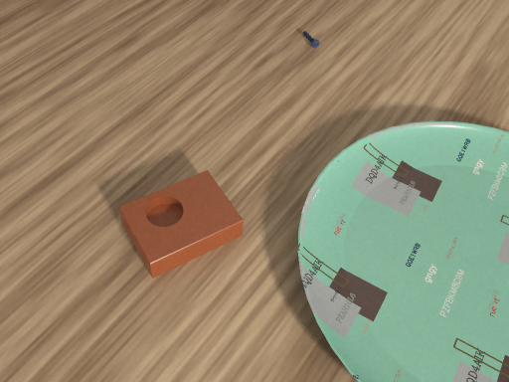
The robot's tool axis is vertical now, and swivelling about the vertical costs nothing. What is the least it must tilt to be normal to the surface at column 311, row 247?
25 deg

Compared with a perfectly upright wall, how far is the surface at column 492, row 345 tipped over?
90 deg

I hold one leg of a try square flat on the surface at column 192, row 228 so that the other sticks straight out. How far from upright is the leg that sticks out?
0 deg

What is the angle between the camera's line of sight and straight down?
38 deg

